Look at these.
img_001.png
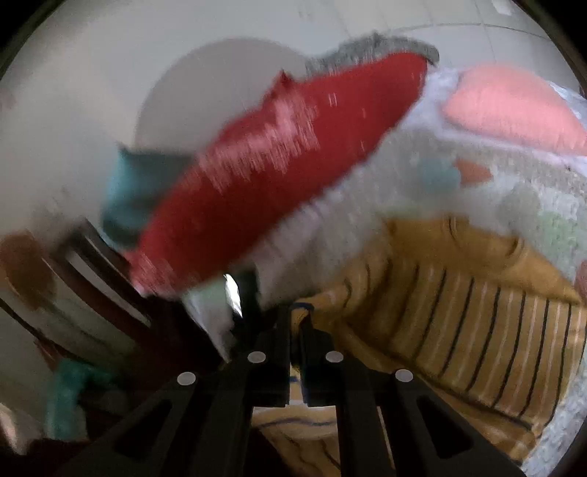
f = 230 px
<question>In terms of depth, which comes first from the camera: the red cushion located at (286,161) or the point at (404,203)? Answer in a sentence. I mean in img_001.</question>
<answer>In the depth comparison of the red cushion located at (286,161) and the point at (404,203), the closer one is the point at (404,203).</answer>
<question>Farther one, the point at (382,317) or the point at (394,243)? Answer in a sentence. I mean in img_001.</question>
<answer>From the camera's viewpoint, the farther of the point at (382,317) and the point at (394,243) is the point at (394,243).</answer>
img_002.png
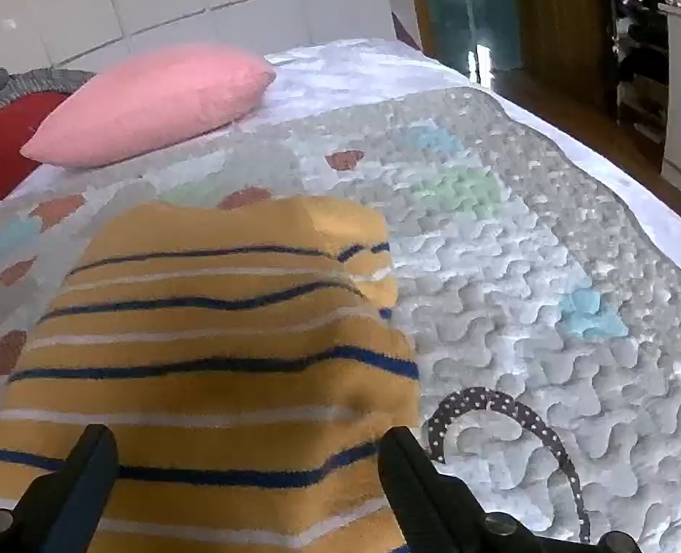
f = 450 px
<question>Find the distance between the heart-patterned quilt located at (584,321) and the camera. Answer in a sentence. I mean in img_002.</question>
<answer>The heart-patterned quilt located at (584,321) is at a depth of 23.2 centimetres.</answer>
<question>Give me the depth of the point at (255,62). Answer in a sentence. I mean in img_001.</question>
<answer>The range from the camera to the point at (255,62) is 94.6 centimetres.</answer>
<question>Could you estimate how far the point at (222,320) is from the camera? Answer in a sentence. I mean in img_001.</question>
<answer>The distance between the lens and the point at (222,320) is 45.1 centimetres.</answer>
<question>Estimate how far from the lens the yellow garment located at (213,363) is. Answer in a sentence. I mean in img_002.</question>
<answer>The estimated depth of the yellow garment located at (213,363) from the camera is 16.1 centimetres.</answer>
